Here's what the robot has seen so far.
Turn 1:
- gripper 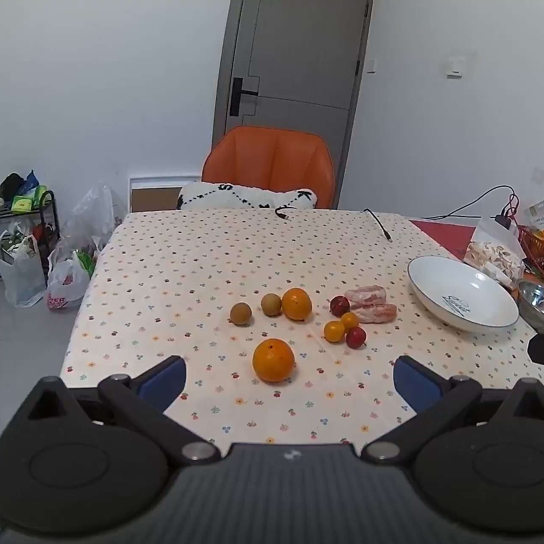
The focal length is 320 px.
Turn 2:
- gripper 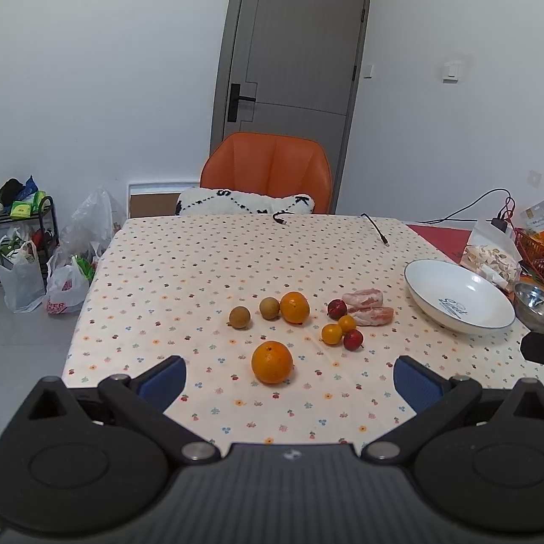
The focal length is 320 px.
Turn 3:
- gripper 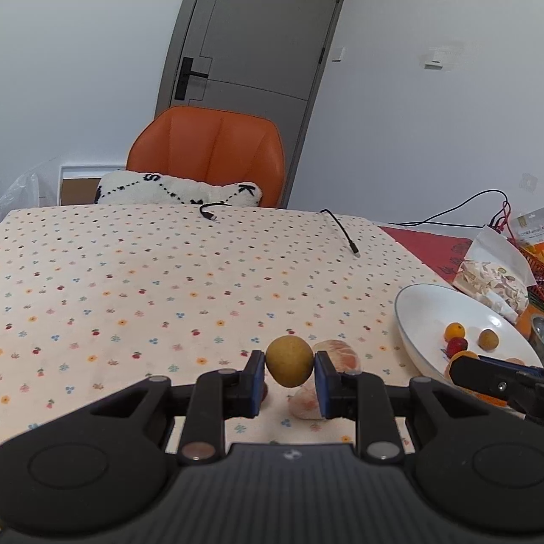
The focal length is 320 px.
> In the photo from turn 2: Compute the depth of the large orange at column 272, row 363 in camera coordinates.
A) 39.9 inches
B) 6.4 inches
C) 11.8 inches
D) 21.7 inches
C
